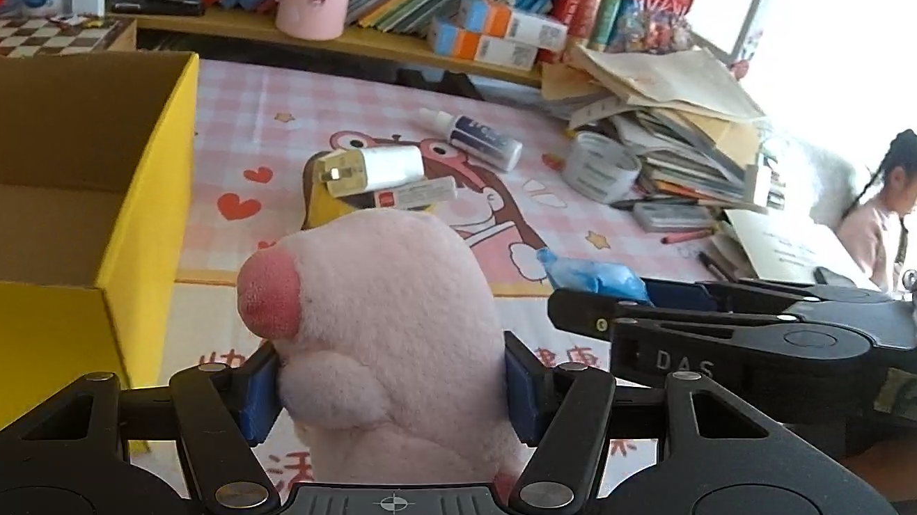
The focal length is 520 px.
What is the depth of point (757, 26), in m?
0.629
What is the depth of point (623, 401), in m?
0.089
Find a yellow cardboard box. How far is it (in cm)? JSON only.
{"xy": [12, 203], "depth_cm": 31.1}
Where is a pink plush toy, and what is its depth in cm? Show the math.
Pixel: (377, 307)
Opposite edges: (285, 408), (501, 329)
Size in the image = sqrt((501 - 285)**2 + (408 - 329)**2) = 230 px
Physical size ~ 5.4 cm
Distance from the camera = focal length * physical size / size in the image = 520 * 5.4 / 230 = 12.2 cm
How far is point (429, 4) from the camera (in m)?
0.664
